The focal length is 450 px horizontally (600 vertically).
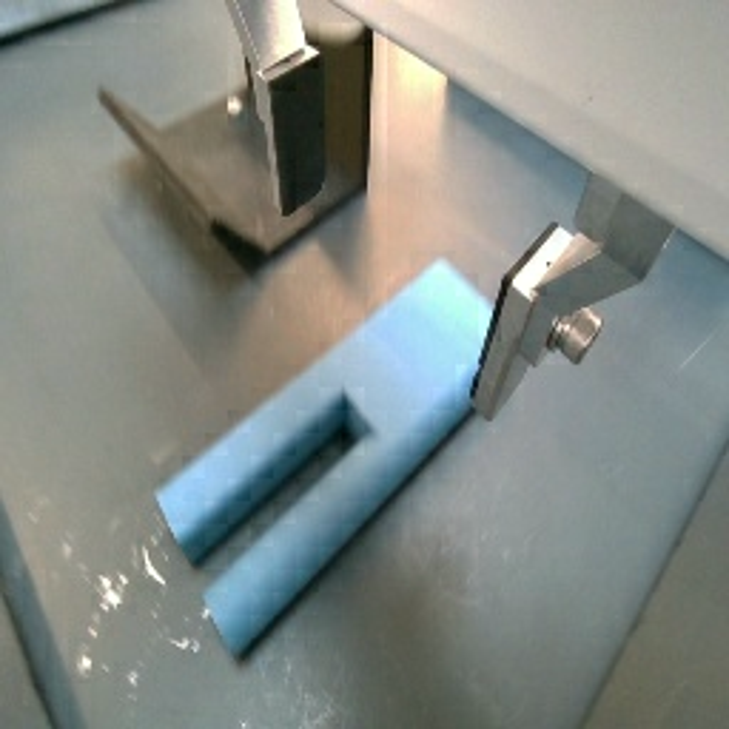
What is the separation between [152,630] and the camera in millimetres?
157

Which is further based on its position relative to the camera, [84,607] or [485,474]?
[485,474]

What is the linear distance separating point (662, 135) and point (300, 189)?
4.91 inches

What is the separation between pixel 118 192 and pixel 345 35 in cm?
15.5

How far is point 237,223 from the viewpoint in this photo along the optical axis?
0.237 metres

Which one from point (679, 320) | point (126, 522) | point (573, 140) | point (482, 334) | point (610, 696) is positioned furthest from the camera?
point (679, 320)

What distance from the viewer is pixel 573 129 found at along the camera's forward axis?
0.064m

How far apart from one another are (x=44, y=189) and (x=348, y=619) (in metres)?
0.265

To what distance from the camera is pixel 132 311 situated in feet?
0.743

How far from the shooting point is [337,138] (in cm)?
26.9

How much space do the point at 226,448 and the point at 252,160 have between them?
0.162 metres

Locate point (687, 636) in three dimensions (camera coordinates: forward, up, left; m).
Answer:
(0.143, -0.065, -0.107)

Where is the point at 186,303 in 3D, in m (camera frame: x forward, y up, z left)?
(0.230, 0.025, 0.088)

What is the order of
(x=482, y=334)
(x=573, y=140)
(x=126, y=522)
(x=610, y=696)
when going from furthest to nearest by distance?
(x=482, y=334)
(x=126, y=522)
(x=610, y=696)
(x=573, y=140)

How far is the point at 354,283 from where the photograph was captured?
0.239 m

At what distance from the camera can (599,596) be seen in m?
0.166

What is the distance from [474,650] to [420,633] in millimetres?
19

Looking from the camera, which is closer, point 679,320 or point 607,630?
point 607,630

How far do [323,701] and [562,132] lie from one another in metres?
0.144

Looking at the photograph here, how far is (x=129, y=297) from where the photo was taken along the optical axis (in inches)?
9.09

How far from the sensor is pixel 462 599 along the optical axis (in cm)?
16.5

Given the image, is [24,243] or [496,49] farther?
[24,243]

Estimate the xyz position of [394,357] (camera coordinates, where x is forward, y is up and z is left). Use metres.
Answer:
(0.192, 0.003, -0.016)
